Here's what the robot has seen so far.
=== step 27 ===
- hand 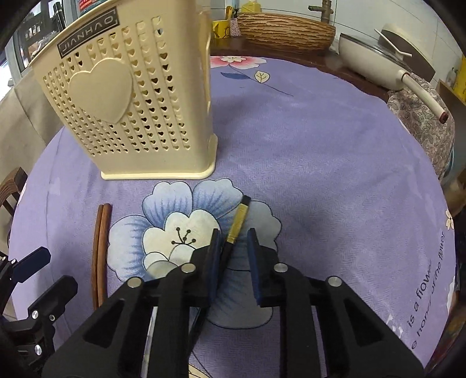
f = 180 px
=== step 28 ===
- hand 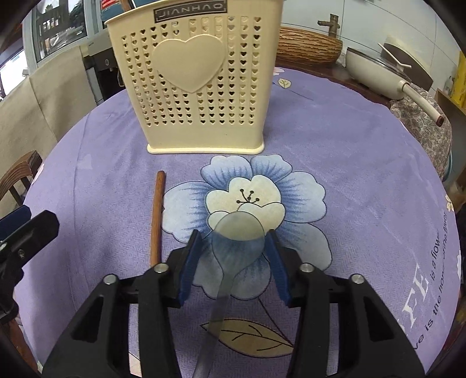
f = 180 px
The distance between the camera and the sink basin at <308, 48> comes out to 17.0in.
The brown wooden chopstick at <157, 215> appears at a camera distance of 5.3in.
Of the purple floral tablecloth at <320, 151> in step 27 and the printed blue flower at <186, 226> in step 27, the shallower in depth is the printed blue flower.
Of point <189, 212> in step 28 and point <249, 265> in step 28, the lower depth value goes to point <249, 265> in step 28.
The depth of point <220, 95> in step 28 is 5.3in.
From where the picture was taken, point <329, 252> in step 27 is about 4.5in away.
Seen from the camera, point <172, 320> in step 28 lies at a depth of 3.5in.
